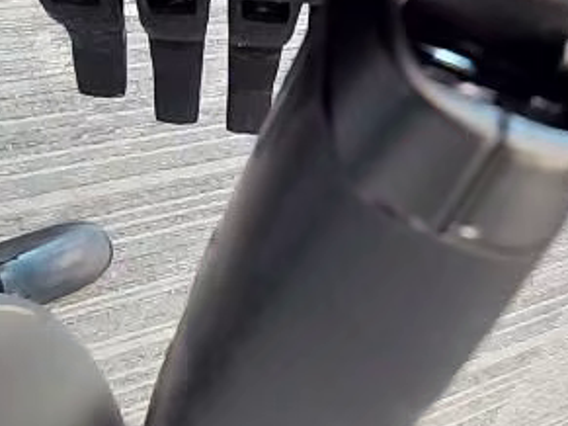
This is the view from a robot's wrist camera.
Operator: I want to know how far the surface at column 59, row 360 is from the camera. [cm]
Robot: 12.7 cm
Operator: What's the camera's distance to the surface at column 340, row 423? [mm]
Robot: 81 mm
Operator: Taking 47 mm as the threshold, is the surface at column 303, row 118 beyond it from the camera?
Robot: yes
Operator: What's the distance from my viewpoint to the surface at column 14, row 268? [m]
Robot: 0.591 m
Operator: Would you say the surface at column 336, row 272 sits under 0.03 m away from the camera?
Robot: no
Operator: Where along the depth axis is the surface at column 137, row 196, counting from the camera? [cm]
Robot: 66.3 cm
